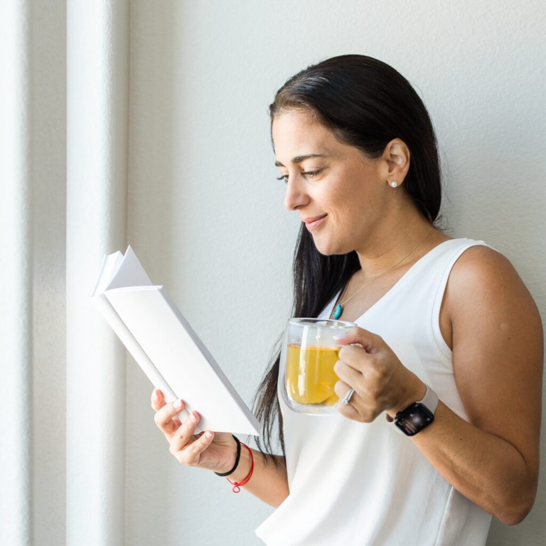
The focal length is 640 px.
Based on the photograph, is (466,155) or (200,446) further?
(466,155)

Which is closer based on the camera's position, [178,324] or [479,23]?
[178,324]

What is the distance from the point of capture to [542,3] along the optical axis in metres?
1.31

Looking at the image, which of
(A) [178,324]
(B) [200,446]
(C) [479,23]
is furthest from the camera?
(C) [479,23]

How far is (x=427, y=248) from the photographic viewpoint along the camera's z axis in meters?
1.20

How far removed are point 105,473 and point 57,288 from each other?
45cm

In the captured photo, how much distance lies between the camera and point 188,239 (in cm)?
155

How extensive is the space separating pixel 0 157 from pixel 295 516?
86cm

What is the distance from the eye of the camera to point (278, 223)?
1.51 metres

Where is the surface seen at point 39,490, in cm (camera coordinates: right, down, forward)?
(-45, 42, 122)

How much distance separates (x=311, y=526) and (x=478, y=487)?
0.35 meters

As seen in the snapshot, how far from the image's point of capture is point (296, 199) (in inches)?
45.4

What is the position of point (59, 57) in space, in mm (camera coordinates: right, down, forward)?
(-445, -450, 1337)

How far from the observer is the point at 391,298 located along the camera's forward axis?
1.14 m

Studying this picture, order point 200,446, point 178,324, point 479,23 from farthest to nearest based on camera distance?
point 479,23
point 200,446
point 178,324

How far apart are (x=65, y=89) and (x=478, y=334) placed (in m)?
0.98

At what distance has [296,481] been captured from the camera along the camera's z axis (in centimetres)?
122

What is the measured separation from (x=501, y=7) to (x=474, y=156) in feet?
1.02

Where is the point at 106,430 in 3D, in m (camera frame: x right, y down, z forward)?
(-0.38, 0.36, 1.45)

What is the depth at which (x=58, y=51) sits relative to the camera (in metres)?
1.33

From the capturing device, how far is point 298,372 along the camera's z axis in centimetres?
89

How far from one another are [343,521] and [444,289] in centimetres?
45

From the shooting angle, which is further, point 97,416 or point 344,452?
point 97,416
